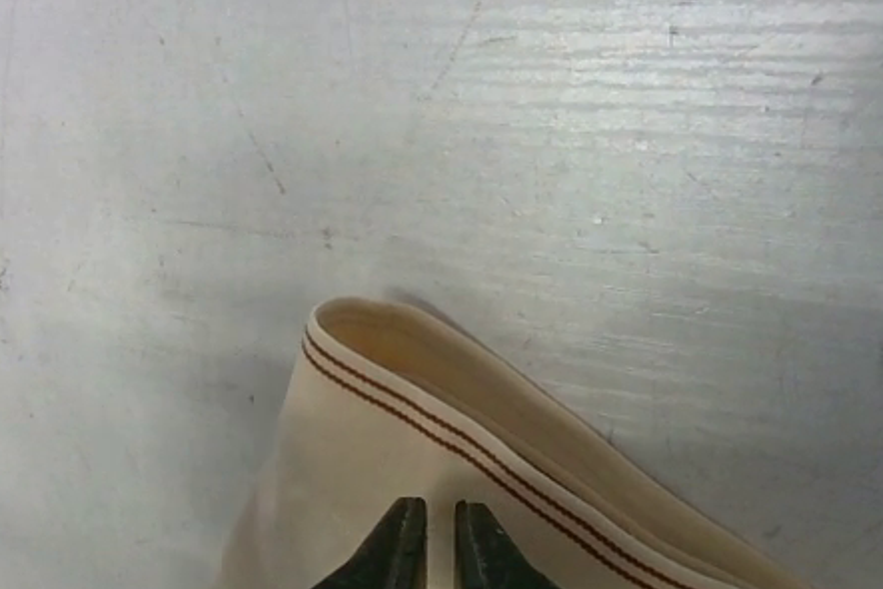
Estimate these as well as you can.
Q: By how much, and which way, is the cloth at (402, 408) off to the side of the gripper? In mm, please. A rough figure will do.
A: 5 mm left
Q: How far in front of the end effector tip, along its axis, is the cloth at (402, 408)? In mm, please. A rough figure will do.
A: 20 mm
